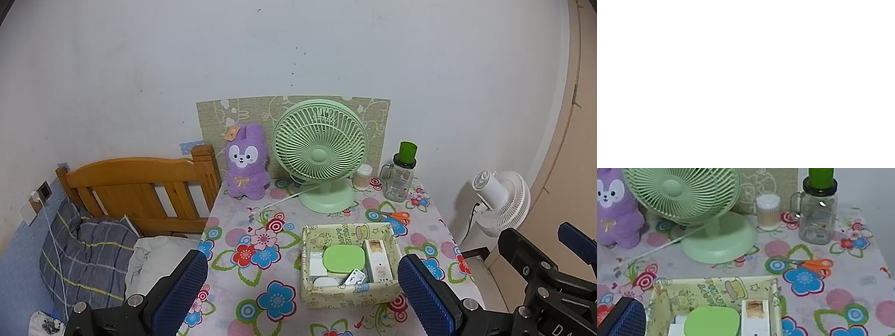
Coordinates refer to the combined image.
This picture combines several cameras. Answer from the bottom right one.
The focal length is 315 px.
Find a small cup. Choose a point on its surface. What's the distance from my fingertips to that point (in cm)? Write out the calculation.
Where the fingertips would meet: at (774, 298), depth ≈ 12.9 cm
Small cup: at (768, 212), depth ≈ 70.7 cm
Ahead = object depth − fingertip depth = 70.7 − 12.9 = 57.8 cm
Right of the fingertips ≈ -0.9 cm
Down from the fingertips ≈ -3.4 cm
Straight-line distance = √(ahead² + right² + down²) = √(57.8² + (-0.9)² + (-3.4)²) = 57.9 cm
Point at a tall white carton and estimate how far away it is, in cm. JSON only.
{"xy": [757, 330], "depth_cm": 44.6}
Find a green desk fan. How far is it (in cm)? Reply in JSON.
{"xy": [688, 184], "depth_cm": 49.1}
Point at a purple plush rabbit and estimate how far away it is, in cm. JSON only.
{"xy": [614, 202], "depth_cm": 64.2}
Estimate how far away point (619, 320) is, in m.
0.090
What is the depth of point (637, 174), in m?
0.486
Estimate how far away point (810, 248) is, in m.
0.680
